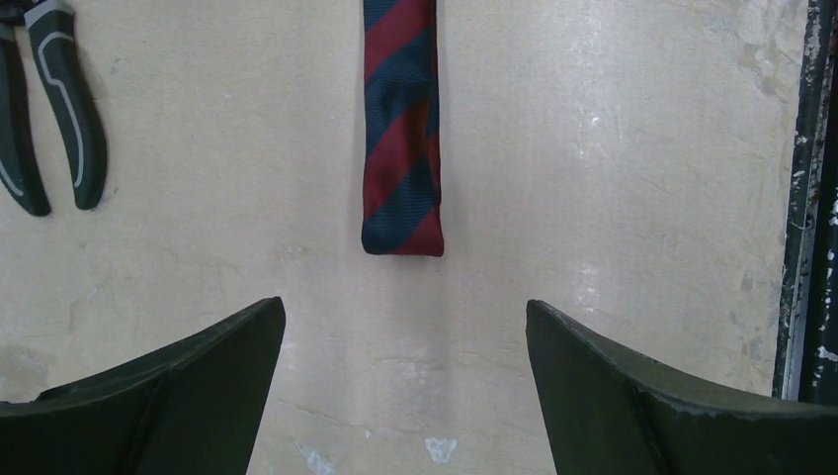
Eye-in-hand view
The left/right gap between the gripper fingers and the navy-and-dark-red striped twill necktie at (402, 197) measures 0.2 centimeters left.
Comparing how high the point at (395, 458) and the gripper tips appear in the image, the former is lower.
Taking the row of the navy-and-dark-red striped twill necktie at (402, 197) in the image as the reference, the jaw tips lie below it.
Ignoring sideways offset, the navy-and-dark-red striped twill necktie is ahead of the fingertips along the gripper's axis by 5.7 centimeters.
